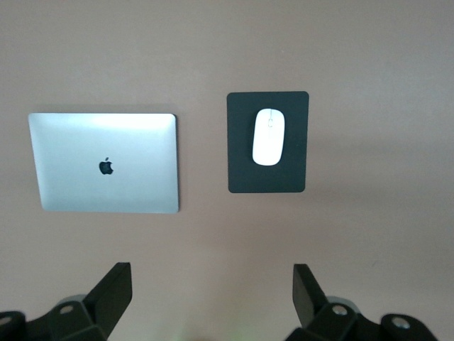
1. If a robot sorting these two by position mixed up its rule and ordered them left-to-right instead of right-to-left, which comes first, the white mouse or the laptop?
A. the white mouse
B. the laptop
B
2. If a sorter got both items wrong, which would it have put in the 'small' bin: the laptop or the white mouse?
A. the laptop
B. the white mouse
A
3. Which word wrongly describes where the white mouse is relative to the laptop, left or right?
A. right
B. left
B
